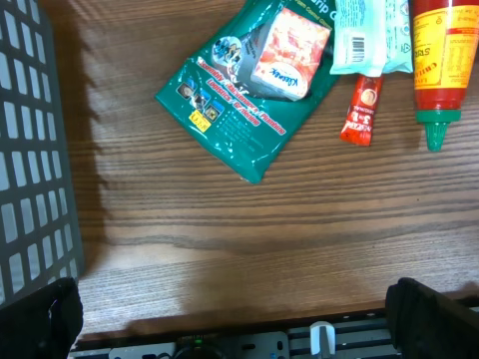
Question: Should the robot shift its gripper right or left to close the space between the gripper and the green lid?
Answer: Right

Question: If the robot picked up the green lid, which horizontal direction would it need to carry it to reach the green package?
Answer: Left

